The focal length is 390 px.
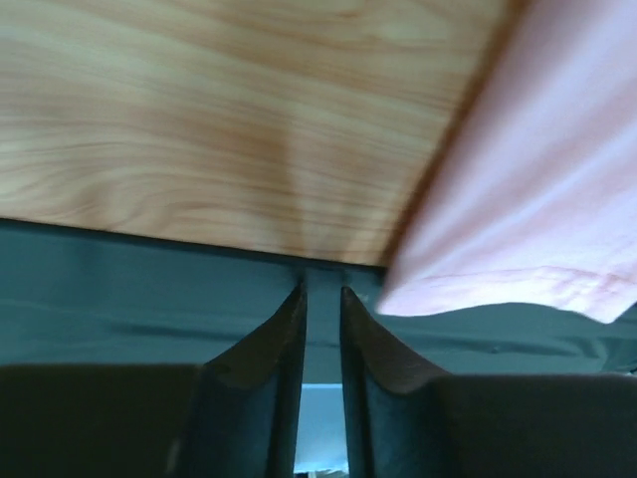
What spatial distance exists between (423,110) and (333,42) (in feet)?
0.090

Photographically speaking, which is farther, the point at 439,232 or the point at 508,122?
the point at 439,232

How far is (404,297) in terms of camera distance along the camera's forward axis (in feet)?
0.473

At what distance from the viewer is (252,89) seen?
81mm

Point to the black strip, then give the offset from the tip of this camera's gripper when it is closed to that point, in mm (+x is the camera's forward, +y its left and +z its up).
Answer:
(119, 289), offset (-16, 70, 4)

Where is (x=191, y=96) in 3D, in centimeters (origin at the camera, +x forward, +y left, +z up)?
(8.1, 2.8, 3.1)

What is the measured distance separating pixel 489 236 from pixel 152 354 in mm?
150

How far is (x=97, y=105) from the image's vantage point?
80 mm

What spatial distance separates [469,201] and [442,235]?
1.5 cm

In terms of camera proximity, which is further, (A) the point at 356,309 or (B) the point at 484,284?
(B) the point at 484,284

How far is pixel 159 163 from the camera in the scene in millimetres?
95

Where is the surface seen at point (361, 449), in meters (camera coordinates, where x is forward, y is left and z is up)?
(0.062, -0.006, -0.033)

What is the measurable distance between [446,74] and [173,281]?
0.105 meters

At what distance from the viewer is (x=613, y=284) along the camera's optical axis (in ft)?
0.496

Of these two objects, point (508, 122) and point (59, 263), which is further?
point (59, 263)

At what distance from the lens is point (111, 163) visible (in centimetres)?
9.3

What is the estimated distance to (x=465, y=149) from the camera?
100 millimetres

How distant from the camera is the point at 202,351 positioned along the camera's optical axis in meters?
0.180
